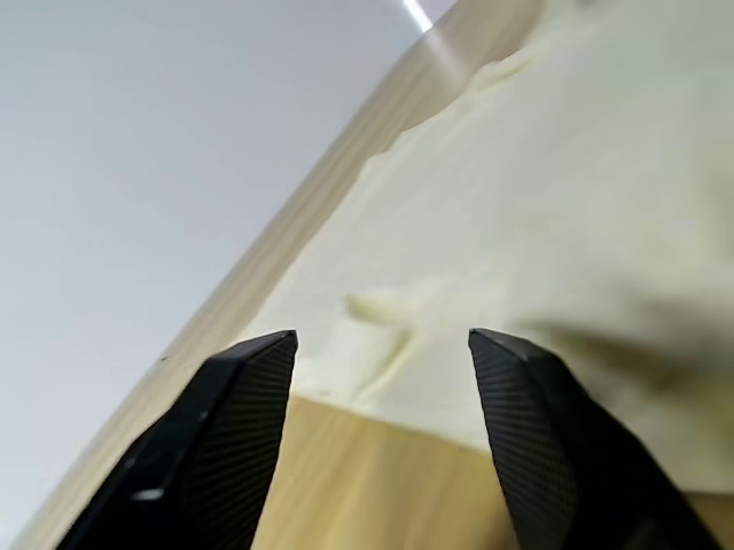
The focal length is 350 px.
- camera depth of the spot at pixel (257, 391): 7.4 centimetres
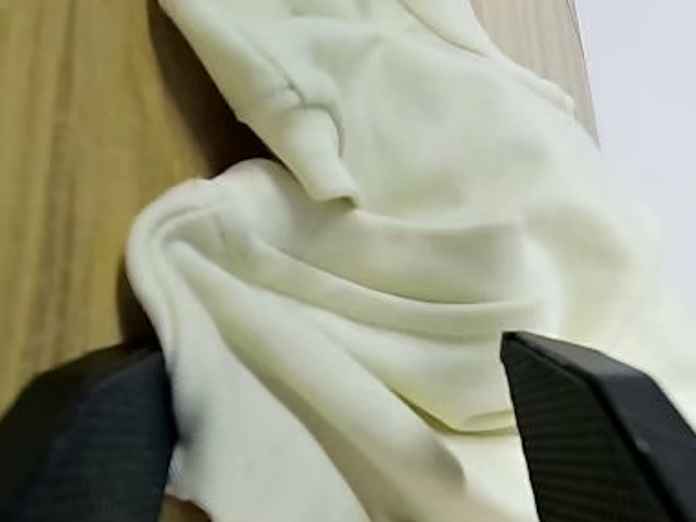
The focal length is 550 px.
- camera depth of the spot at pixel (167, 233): 9.7 centimetres
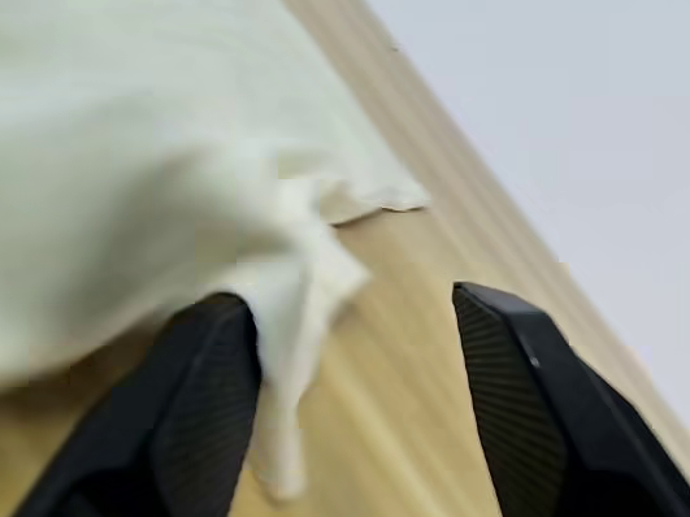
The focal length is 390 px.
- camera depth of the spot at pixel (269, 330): 8.6 centimetres
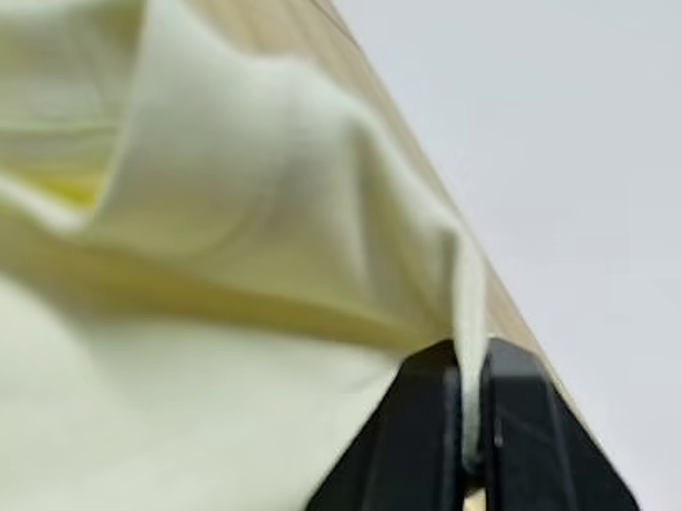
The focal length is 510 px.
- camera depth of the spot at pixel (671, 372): 47.5 centimetres
